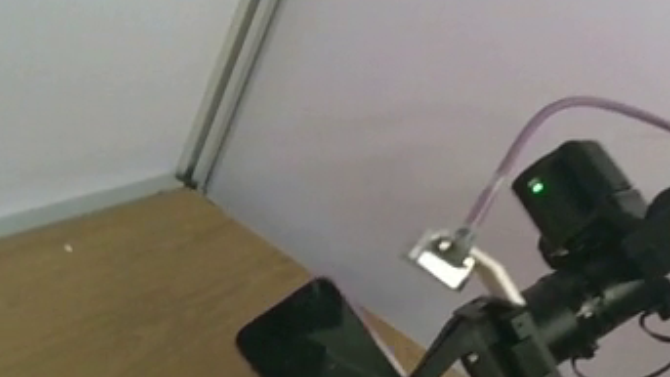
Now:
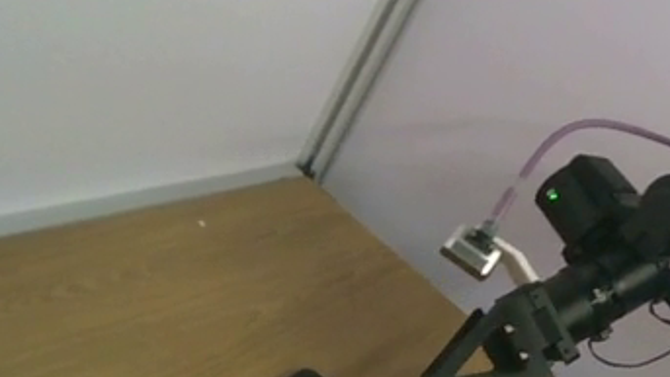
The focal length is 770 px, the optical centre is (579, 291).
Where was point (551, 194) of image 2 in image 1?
moved
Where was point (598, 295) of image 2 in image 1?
moved
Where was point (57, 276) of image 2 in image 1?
out of view
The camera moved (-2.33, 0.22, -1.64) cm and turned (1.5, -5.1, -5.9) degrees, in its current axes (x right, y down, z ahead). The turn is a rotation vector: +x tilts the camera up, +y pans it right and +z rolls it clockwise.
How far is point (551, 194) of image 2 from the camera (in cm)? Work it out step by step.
Same point in image 1: it moved, so can't triangulate
Depth by eye ≈ 62.5 cm
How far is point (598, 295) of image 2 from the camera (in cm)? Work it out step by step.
Same point in image 1: it moved, so can't triangulate
Depth by eye ≈ 58.1 cm
